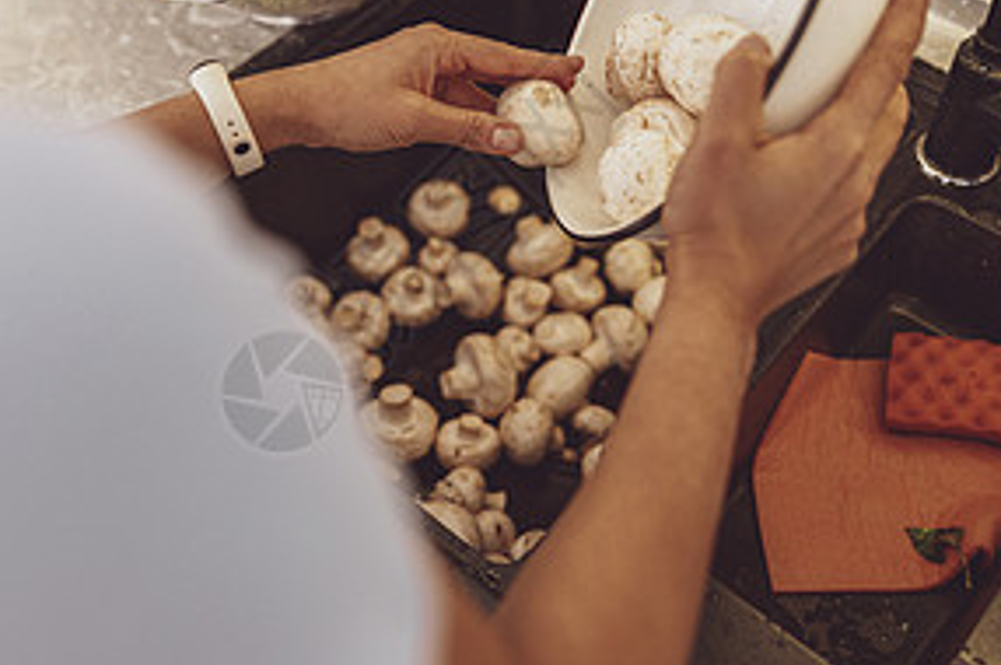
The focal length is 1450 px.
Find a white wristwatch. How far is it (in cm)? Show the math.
Pixel: (225, 117)
Endpoints: (201, 64), (253, 169)
Size in the image = √((253 - 201)² + (169 - 64)²) = 117 px
True size ≈ 6.3 cm
Distance = focal length · true size / size in the image = 1450 · 6.3 / 117 = 78.1 cm
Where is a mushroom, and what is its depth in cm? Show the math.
Pixel: (694, 57)
Endpoints: (673, 96), (719, 15)
Size in the image = √((719 - 673)² + (96 - 15)²) = 93 px
True size ≈ 4.2 cm
Distance = focal length · true size / size in the image = 1450 · 4.2 / 93 = 65.5 cm
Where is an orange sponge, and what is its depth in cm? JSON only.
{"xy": [974, 390], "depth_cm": 75.6}
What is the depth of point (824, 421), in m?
0.78
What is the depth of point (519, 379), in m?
0.85
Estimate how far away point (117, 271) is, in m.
0.45
